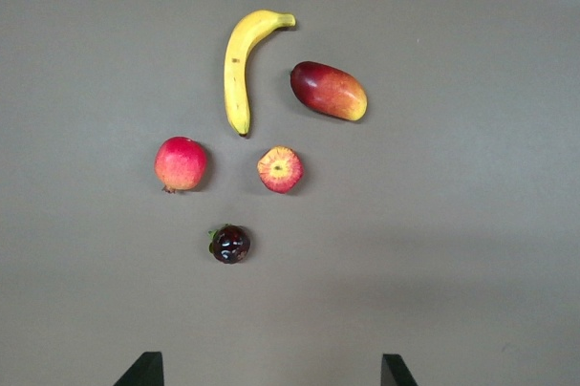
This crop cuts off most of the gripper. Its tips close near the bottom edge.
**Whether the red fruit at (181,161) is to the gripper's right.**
no

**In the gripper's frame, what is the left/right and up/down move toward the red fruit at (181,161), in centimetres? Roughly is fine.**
Shift 16 cm to the left and 13 cm up.

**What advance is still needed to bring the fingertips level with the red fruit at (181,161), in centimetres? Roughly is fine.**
About 38 cm along the axis.

